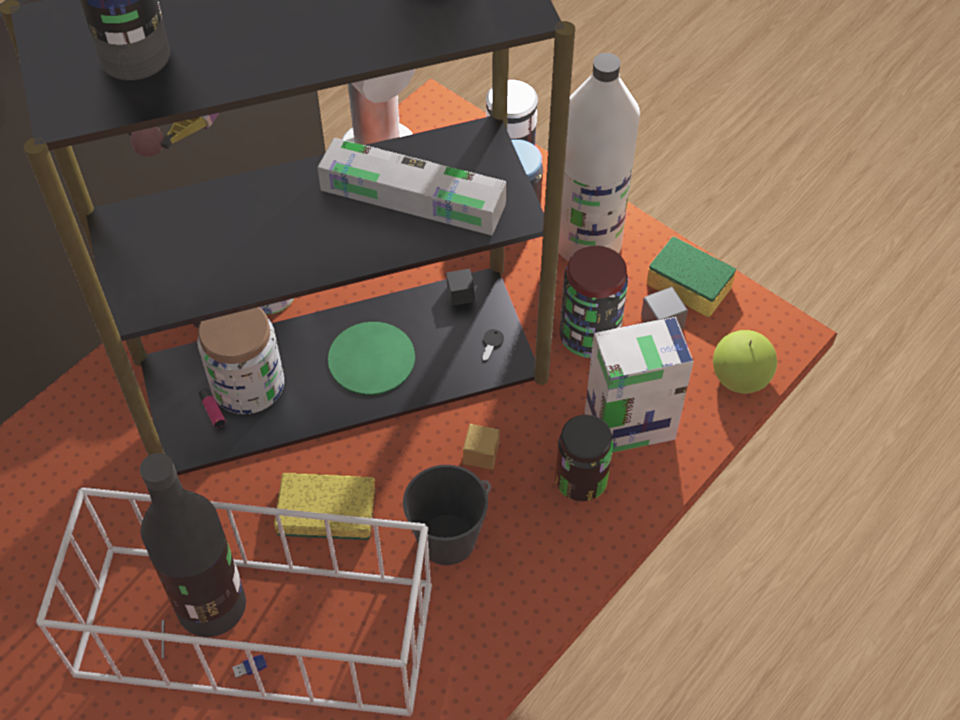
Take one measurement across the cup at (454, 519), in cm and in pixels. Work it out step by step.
Actual span ≈ 10.0 cm
Endpoints: (426, 469), (472, 550)
Apparent span = √((472 - 426)² + (550 - 469)²) = 93 px
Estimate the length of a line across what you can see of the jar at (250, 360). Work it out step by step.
Actual span ≈ 8.3 cm
Endpoints: (206, 372), (278, 354)
Apparent span = √((278 - 206)² + (372 - 354)²) = 74 px
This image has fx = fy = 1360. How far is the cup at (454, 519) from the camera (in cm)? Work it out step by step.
Depth = focal length × actual span / apparent span = 1360 × 10.0 / 93 = 146.2 cm
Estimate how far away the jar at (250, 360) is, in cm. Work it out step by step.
Depth = focal length × actual span / apparent span = 1360 × 8.3 / 74 = 152.5 cm
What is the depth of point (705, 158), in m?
2.95
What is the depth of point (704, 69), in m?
3.10
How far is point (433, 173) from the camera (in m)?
1.40
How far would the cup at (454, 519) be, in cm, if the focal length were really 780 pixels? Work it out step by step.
Depth = focal length × actual span / apparent span = 780 × 10.0 / 93 = 83.9 cm
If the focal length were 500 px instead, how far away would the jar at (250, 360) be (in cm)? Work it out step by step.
Depth = focal length × actual span / apparent span = 500 × 8.3 / 74 = 56.1 cm
